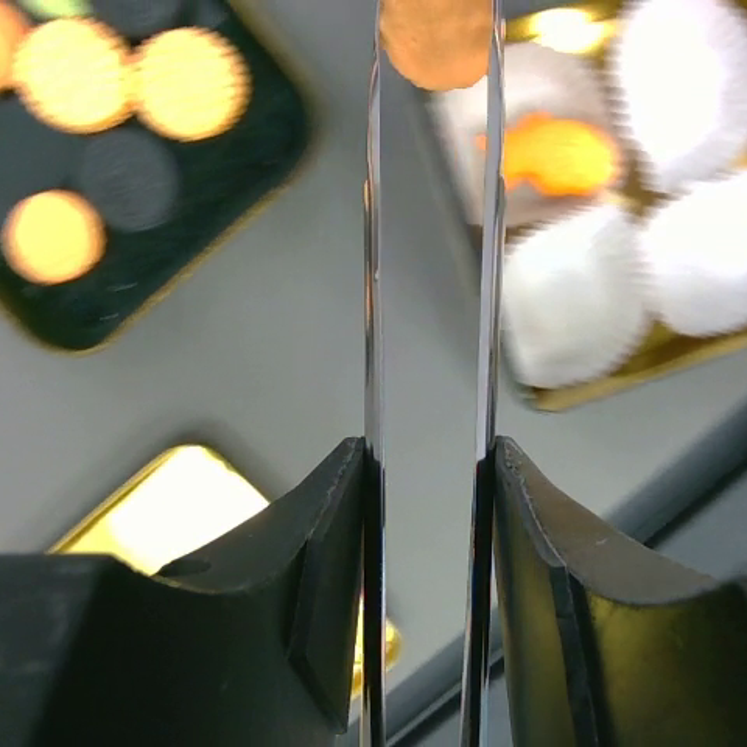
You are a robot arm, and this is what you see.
Which edge of the image, left or right, should be trimmed inward to remove the orange cookie at (438,39) while keeping the gold lid at (168,498)?
a. right
b. left
-> a.
In a camera coordinate system whose z axis points into the scene, would the orange cookie at (438,39) sit at a higher z than the gold lid at (168,498)?
a. no
b. yes
-> a.
If the orange cookie at (438,39) drifted to the left in the image and the gold lid at (168,498) didn't move, would the two get closer horizontally?
a. yes
b. no
-> a.
In a top-to-bottom list of what's in the photo, would the gold lid at (168,498) be placed ahead of the orange cookie at (438,39)?
a. yes
b. no
-> b.
If objects in the photo were listed from top to bottom, which of the orange cookie at (438,39) or the gold lid at (168,498) would come earlier?
a. the orange cookie
b. the gold lid
-> a.
Using a depth slice that isolates whichever of the orange cookie at (438,39) and the gold lid at (168,498) is nearer, would the slice exclude the gold lid at (168,498)?
a. no
b. yes
-> b.
